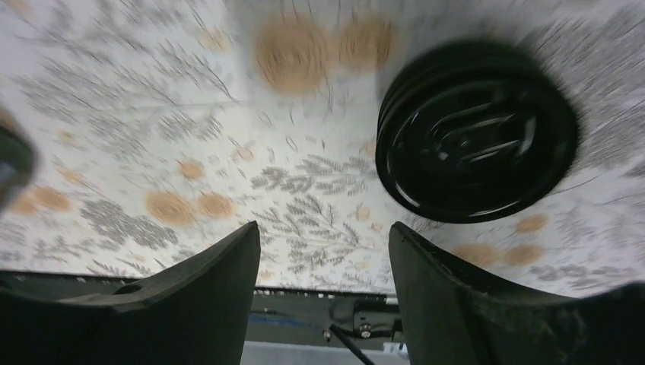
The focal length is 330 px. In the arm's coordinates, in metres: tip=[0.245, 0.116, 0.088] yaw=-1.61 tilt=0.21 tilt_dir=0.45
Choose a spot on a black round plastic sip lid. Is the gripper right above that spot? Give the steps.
Black round plastic sip lid: pixel (478, 137)
Spot straight below the gripper: (337, 132)
Offset right in the image ≈ 0.074 m
Offset up in the image ≈ 0.022 m
Image right, in the arm's axes = (cos(yaw), sin(yaw)) = (cos(-1.61), sin(-1.61)) = (-0.039, -0.999)
Image up, in the arm's axes = (-sin(yaw), cos(yaw)) = (0.999, -0.039)
Move = offset right × image right + offset up × image up = 0.074 × (-0.039, -0.999) + 0.022 × (0.999, -0.039) = (0.019, -0.075) m
New position = tip + move = (0.245, 0.116) + (0.019, -0.075) = (0.264, 0.041) m
Distance to move = √(0.019² + (-0.075)²) = 0.077 m
Lined up (within 0.02 m)? 0.077 ≥ 0.02, so no
